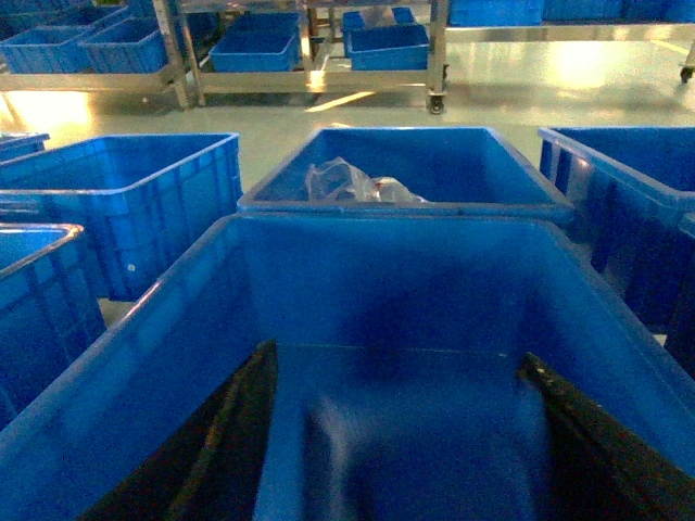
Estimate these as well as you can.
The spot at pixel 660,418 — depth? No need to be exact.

22 centimetres

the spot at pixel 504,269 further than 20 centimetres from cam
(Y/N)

Y

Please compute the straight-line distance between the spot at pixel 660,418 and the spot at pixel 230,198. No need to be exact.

80 centimetres

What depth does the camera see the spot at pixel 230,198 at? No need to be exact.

87 centimetres

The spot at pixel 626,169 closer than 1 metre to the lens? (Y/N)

Y

